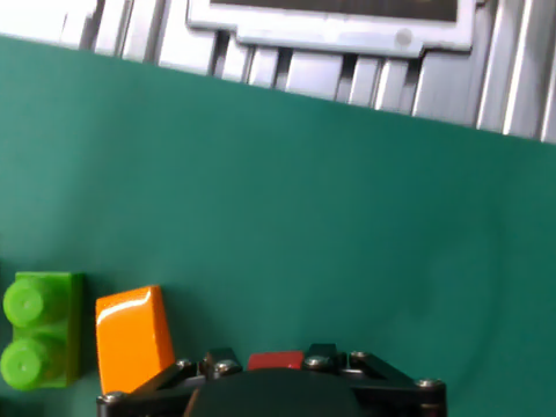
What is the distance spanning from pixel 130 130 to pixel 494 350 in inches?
10.94

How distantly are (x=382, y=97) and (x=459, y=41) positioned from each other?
0.060 meters

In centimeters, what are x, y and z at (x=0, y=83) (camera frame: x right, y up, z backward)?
(-18.3, 8.2, -34.8)

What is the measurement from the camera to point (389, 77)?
0.344 meters

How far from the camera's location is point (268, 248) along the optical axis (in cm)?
34.4

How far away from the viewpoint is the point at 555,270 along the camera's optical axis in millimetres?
339

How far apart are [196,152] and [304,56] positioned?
0.095 meters

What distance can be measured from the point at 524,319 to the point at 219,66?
0.258 metres

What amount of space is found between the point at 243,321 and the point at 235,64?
6.67 inches

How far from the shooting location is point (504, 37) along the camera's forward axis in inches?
13.45

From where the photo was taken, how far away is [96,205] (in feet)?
1.150

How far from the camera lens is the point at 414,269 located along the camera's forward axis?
34.1 centimetres

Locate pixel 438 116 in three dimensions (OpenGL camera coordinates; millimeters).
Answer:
(105, 60, -344)

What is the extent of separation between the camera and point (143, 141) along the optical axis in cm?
34.8

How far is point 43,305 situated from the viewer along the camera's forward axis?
0.288 meters

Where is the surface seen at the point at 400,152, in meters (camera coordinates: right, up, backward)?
(0.080, 0.037, -0.343)

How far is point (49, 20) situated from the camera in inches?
13.65

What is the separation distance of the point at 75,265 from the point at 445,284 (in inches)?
9.62
